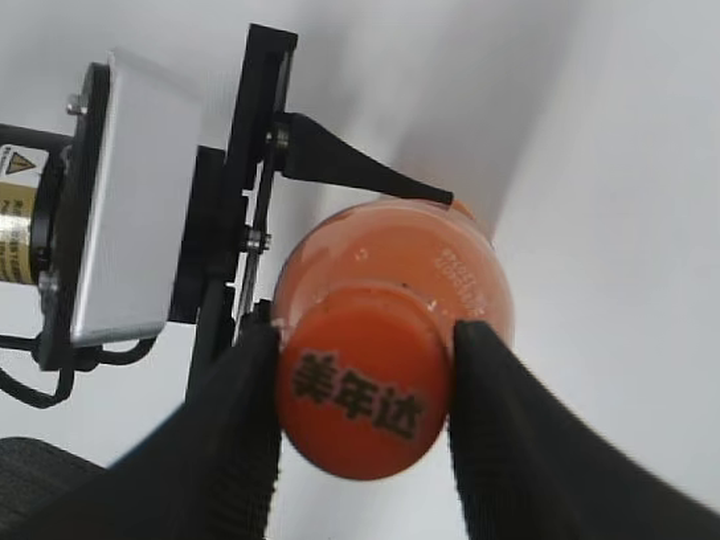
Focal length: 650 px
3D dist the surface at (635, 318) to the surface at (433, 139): 0.135 meters.
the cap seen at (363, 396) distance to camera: 0.105 meters.
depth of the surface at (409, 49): 0.324 meters.
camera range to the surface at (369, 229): 0.154 meters.
